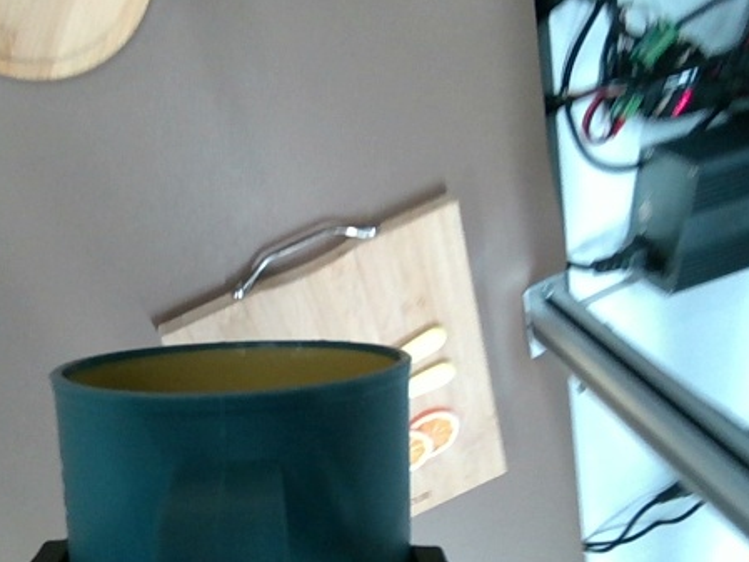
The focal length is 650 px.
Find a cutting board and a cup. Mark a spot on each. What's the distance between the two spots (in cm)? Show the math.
Cutting board: pixel (32, 7), depth ≈ 34.1 cm
Cup: pixel (236, 471), depth ≈ 10.3 cm
Offset across the image ≈ 23.6 cm
Depth offset = 34.1 - 10.3 = 23.8 cm
Straight-line distance = sqrt(offset across the image^2 + depth offset^2) = sqrt(23.6^2 + 23.8^2) = 33.5 cm
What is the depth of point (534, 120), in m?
0.473
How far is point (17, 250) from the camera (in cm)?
42.0
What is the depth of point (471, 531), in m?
0.743
